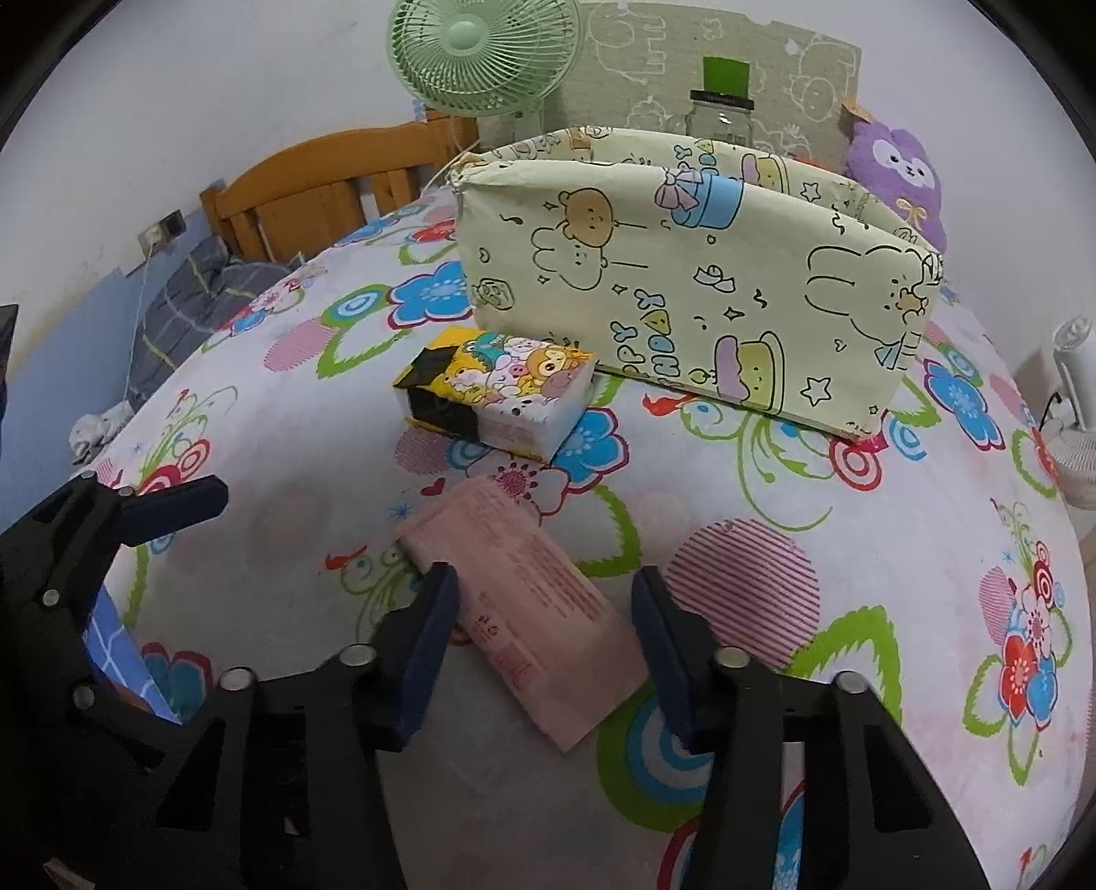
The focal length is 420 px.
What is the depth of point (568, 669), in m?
0.11
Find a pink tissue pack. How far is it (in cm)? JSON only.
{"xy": [557, 641], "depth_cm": 11.0}
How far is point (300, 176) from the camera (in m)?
0.63
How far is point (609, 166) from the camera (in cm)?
11.3
